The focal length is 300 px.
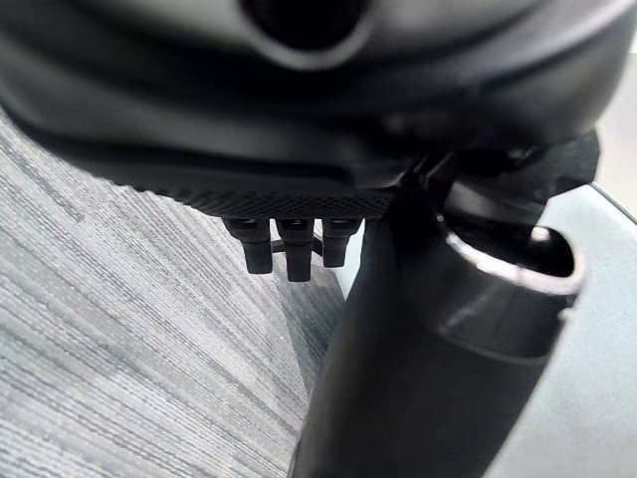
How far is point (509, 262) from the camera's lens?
0.07 metres

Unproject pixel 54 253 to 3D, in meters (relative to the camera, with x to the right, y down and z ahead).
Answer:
(-0.237, 0.001, 0.258)

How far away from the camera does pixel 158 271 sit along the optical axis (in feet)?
1.17

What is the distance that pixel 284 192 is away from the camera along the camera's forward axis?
0.07 m

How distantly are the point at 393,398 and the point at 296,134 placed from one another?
0.05 m

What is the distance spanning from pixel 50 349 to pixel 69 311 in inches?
1.34

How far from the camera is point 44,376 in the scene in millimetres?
219

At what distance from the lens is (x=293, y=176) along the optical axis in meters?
0.06

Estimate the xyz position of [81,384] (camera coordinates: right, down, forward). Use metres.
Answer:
(-0.199, 0.105, 0.239)

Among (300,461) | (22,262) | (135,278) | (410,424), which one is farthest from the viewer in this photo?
(135,278)

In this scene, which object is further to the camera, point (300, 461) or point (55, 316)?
point (55, 316)

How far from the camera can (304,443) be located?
0.09m

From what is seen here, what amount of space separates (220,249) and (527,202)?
47.3 centimetres

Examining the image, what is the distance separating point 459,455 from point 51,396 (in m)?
0.28

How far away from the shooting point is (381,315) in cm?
6.1

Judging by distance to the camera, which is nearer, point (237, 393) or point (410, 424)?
point (410, 424)

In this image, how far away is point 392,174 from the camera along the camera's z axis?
0.06 meters

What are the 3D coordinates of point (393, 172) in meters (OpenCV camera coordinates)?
(0.013, -0.016, 0.062)

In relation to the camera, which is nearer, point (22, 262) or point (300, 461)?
point (300, 461)

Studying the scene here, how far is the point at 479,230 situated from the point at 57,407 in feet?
0.99

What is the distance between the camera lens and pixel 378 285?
0.205ft

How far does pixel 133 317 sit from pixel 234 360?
15.3 cm

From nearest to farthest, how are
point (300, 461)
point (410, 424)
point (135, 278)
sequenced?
point (410, 424), point (300, 461), point (135, 278)
